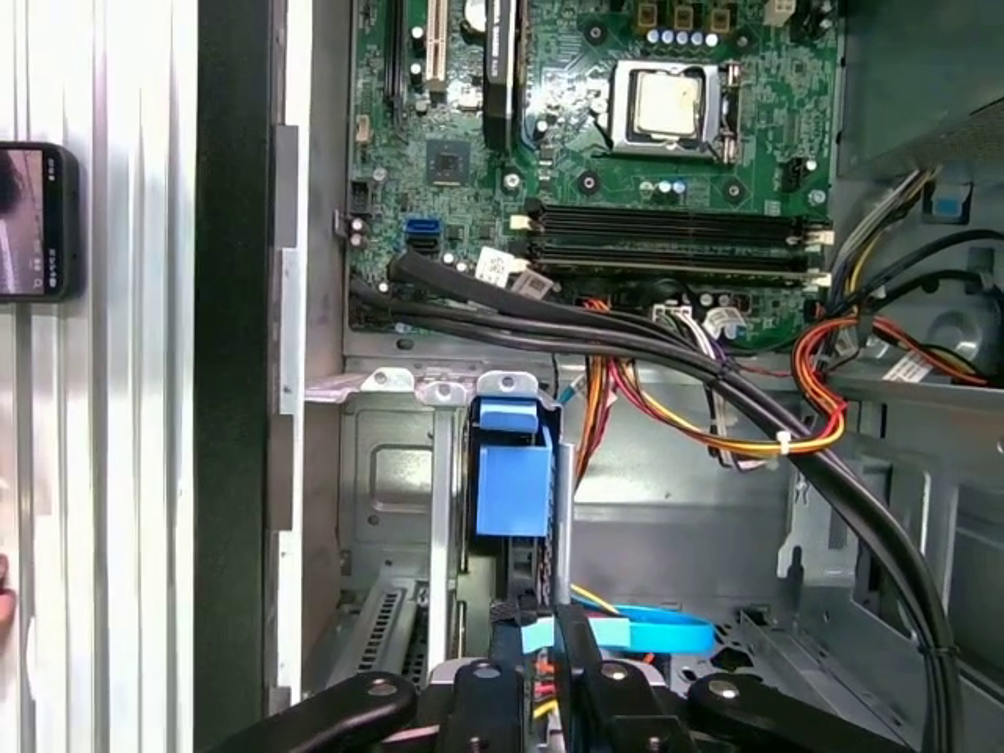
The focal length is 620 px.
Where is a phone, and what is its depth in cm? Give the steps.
Location: (40, 173)
Endpoints: (40, 143), (40, 301)
Span in the image = 301 - 143 = 158 px
Real span ≈ 7.9 cm
Distance = focal length · real span / span in the image = 620 · 7.9 / 158 = 31.0 cm
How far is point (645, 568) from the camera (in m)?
0.342
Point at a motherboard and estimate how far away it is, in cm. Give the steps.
Location: (629, 149)
Endpoints: (353, 154), (828, 175)
Span in the image = √((828 - 353)² + (175 - 154)²) = 475 px
Real span ≈ 24.2 cm
Distance = focal length · real span / span in the image = 620 · 24.2 / 475 = 31.6 cm
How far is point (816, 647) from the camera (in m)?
0.313
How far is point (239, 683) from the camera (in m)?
0.163
